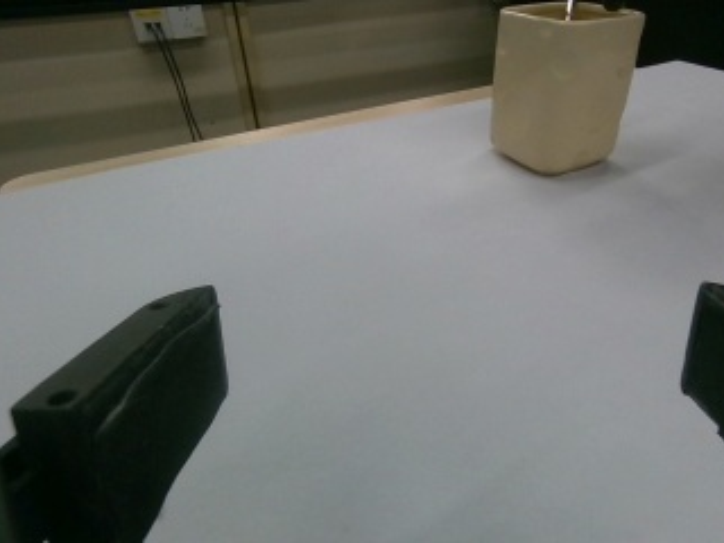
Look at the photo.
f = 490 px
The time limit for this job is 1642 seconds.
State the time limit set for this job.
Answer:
The time limit is 1642 seconds.
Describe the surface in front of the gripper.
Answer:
It is a flat, pale grey-white tabletop.
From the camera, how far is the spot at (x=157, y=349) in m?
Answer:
0.075m
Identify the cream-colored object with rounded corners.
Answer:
It is an open-topped container that looks like a cup or holder.
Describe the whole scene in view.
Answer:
Two dark gripper fingers reach in from the left and right over a mostly empty, pale table. A cream-colored container with something thin sticking out of it stands toward the far right. Behind the table is a beige wall with a socket and dark cables at the upper left.
